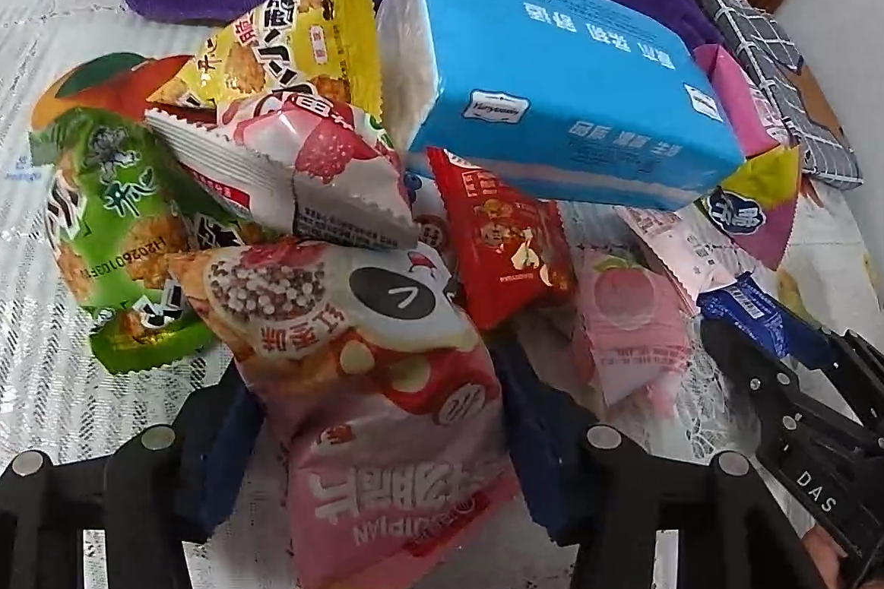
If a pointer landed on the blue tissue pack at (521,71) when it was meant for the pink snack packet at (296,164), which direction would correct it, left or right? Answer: Left
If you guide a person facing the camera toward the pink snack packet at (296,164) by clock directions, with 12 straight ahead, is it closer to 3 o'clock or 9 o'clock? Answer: 3 o'clock
